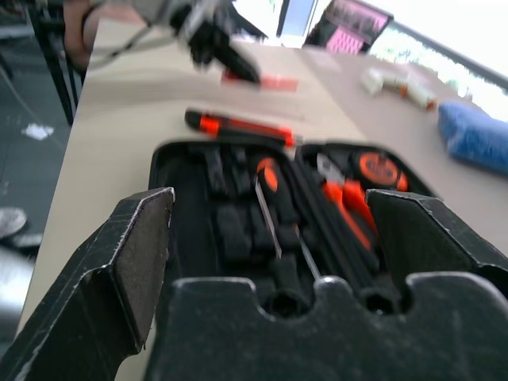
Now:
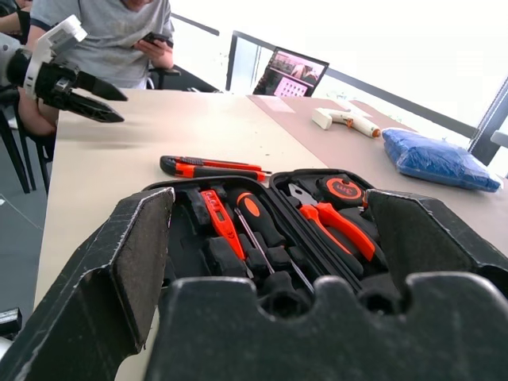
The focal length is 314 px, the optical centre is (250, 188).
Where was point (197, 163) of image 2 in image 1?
[222, 122]
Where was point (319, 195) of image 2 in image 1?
[349, 171]
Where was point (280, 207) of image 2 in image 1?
[301, 182]
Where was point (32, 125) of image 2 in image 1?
[75, 56]
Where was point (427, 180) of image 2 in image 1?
[480, 167]
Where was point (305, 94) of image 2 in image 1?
[361, 49]
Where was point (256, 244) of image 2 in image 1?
[268, 219]
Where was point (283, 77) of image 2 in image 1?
[339, 27]
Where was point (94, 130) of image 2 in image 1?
[125, 74]
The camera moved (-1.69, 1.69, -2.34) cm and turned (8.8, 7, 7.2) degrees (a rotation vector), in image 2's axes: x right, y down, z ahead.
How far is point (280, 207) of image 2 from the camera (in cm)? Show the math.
Match in image 1: (301, 182)
Lens distortion: small
Corrected for the turn = (301, 182) rotated by (-8.8, -7, -7.2) degrees = (264, 226)
Parallax in y = 226 - 207 = 19 px
Pixels from centre = 226 - 188 = 38 px
Depth = (focal length * move down - pixels from centre * move ahead) / parallax = (314 * 1.69 - 38 * (-2.34)) / 19 = (530.66 - (-88.92)) / 19 = 619.58 / 19 = 32.6 cm
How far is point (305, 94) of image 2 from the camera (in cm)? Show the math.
Match in image 1: (361, 49)
Lens distortion: small
Corrected for the turn = (361, 49) rotated by (-8.8, -7, -7.2) degrees = (301, 97)
Parallax in x = 301 - 305 = -4 px, too small to triangulate
Depth by eye: about 101.8 cm
